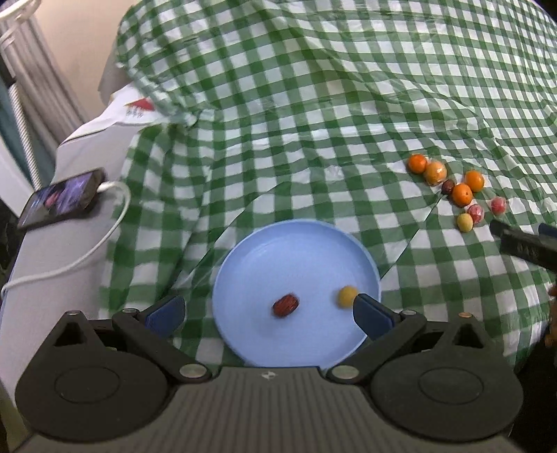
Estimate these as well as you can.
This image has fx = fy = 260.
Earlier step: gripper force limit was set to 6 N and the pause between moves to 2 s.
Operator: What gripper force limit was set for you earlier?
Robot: The gripper force limit was set to 6 N.
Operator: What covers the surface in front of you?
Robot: It is covered with a green and white checked cloth.
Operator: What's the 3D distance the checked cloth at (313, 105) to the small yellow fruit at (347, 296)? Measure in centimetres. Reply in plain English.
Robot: The distance is about 42.0 centimeters.
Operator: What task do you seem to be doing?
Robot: Moving small fruits onto the plate
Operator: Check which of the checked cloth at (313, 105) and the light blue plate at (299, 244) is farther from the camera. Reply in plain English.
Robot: It's the checked cloth.
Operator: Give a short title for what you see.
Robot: Small fruits and a plate on a table
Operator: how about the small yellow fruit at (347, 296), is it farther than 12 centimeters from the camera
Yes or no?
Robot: yes
